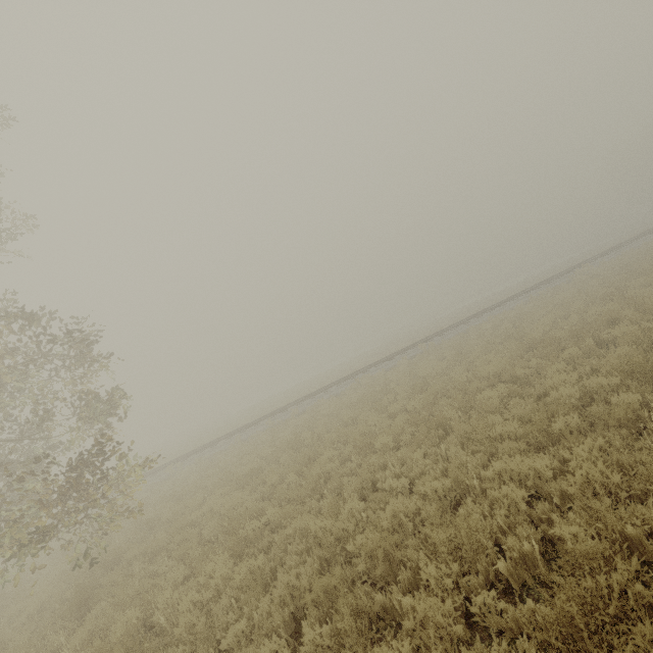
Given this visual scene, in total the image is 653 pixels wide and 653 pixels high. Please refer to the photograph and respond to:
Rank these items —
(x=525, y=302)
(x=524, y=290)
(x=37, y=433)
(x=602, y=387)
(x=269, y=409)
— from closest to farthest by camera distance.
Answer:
1. (x=602, y=387)
2. (x=37, y=433)
3. (x=525, y=302)
4. (x=524, y=290)
5. (x=269, y=409)

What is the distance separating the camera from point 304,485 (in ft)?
29.3

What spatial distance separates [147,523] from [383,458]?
9.33 m

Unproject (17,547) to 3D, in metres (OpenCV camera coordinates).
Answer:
(-7.50, 5.37, 7.93)

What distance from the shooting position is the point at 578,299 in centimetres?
1550

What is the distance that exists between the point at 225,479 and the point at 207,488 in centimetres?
173

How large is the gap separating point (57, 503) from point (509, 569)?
10788 millimetres

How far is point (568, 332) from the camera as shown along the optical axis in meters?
10.8

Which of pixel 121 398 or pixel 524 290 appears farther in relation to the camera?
pixel 524 290

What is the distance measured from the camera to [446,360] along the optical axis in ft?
52.9

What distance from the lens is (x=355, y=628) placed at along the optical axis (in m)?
3.60

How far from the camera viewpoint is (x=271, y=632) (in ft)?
14.9

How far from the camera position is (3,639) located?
768 centimetres

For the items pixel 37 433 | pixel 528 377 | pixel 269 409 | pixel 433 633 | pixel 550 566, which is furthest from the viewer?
pixel 269 409

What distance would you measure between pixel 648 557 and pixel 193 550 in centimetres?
827

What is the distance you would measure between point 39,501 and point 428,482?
9364 millimetres

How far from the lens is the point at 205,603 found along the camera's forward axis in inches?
225

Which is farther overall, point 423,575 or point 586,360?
point 586,360

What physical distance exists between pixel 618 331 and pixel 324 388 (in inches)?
696

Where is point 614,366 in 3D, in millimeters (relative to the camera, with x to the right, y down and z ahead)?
(5766, 806, 6531)

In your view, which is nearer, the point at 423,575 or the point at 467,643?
the point at 467,643
